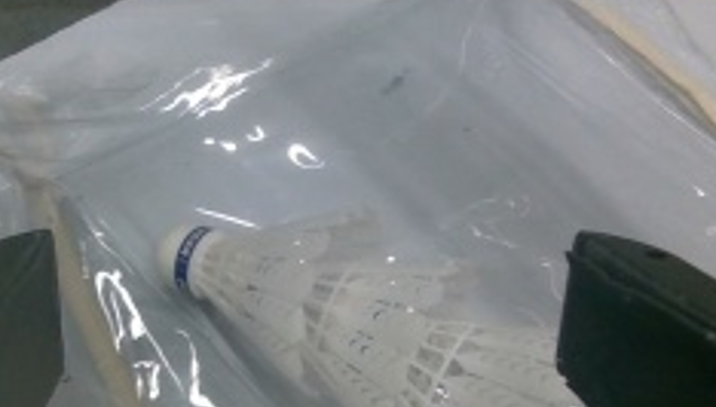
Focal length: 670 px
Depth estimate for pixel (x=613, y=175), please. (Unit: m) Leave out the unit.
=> 0.266
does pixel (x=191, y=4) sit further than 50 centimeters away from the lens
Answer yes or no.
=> no
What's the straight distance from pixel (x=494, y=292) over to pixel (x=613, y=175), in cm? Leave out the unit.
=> 6.6
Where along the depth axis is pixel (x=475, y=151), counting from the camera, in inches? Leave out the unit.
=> 10.7
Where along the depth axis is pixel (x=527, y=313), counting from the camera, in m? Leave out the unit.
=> 0.241
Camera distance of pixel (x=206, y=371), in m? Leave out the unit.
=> 0.227
